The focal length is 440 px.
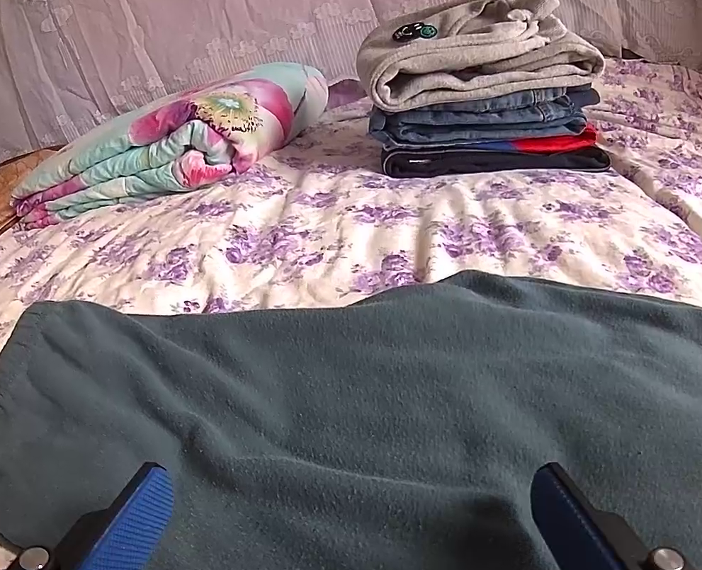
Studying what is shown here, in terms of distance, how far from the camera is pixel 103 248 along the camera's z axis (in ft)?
1.20

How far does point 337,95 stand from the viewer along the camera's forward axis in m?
0.82

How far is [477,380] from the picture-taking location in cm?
15.7

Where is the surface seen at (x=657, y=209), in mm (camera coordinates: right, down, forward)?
(254, -73, 297)

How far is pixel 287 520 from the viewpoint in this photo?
11.9 centimetres

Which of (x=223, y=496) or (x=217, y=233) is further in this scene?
(x=217, y=233)

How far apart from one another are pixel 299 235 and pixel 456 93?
8.09 inches

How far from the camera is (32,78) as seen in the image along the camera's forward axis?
2.474 ft

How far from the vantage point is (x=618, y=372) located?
0.15 meters

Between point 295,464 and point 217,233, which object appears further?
point 217,233

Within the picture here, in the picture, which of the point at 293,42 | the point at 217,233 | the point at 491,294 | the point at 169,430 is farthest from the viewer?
the point at 293,42

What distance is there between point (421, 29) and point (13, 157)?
1.01 meters

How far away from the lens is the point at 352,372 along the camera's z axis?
169 millimetres

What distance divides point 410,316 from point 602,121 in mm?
597

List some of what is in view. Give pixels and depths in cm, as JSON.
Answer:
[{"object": "floral bedspread", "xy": [496, 237], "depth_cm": 28.4}, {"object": "teal pants", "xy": [389, 421], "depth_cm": 14.8}]

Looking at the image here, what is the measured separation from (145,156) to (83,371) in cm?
40.5

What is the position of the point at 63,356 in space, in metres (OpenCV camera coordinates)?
(-0.134, 0.029, 0.169)

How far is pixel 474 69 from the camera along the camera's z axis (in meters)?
0.38
